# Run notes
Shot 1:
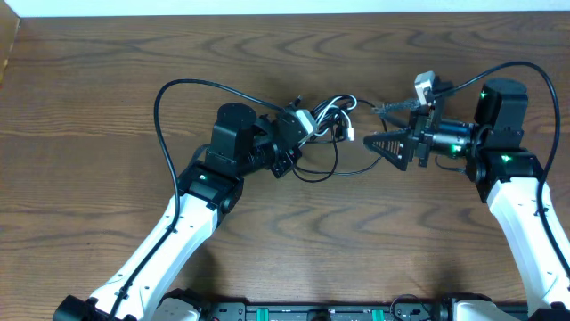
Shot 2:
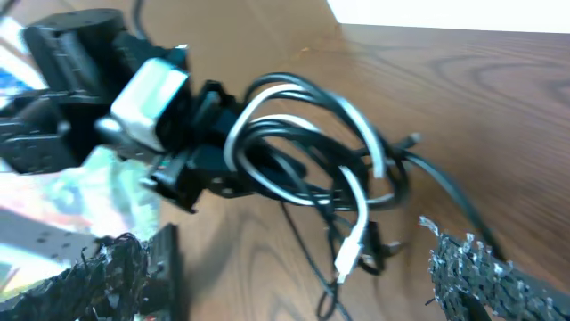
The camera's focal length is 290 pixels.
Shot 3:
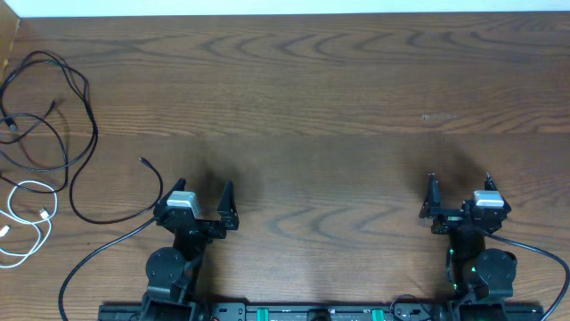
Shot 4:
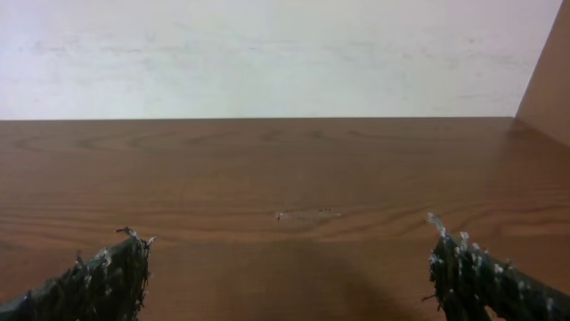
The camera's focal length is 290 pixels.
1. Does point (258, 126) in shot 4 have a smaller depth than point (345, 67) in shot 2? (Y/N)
Y.
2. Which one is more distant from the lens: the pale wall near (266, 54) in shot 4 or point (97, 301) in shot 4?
pale wall near (266, 54) in shot 4
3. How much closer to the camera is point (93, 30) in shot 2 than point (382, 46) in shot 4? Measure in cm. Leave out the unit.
34.8
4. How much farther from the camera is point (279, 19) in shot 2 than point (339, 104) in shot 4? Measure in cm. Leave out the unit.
30.2
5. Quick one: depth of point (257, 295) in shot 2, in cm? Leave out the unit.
42.1
